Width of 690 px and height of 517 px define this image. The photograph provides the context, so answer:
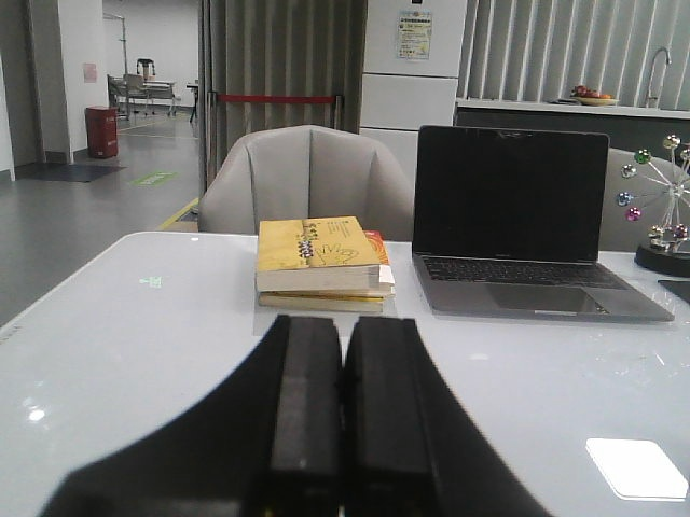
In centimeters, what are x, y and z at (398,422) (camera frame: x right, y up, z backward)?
(0.8, -2.8, -8.0)

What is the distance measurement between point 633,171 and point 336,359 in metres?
0.920

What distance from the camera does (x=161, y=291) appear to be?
27.12 inches

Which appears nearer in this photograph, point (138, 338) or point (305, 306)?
point (138, 338)

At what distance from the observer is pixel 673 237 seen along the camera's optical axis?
87.8 cm

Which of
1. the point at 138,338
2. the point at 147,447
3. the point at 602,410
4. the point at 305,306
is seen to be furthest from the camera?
the point at 305,306

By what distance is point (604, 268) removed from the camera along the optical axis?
2.716 feet

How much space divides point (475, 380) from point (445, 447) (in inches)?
18.36

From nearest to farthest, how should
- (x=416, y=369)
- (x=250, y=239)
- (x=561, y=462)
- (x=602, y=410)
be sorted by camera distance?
(x=416, y=369) → (x=561, y=462) → (x=602, y=410) → (x=250, y=239)

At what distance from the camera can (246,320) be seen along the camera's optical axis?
61.8 cm

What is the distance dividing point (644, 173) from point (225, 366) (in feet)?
2.516

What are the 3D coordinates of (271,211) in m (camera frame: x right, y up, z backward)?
(-0.169, 0.052, -1.192)

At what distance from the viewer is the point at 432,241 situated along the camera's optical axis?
0.850 m

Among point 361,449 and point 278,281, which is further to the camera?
point 278,281

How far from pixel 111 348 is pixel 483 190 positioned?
57.6 cm

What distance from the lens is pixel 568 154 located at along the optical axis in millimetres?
835

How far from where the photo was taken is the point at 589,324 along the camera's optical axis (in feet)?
2.124

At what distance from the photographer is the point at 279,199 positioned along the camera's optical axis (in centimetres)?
120.1

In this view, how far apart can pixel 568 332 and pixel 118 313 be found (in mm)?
529

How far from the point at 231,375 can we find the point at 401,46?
3.368m

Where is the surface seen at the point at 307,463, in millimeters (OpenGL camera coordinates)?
(-5, -31, -71)

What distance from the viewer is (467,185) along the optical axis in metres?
0.838
